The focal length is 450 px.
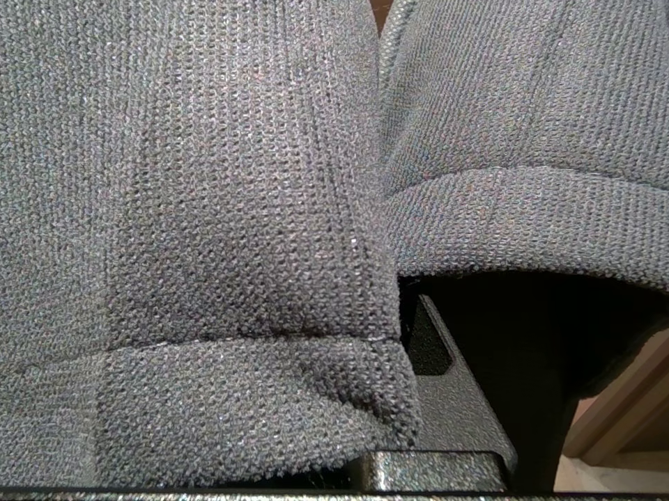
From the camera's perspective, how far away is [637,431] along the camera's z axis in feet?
2.19

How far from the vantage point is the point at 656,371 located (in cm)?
57.8

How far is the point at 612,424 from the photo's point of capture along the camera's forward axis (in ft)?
2.18

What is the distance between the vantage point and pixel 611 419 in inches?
25.98

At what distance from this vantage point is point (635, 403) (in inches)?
24.56

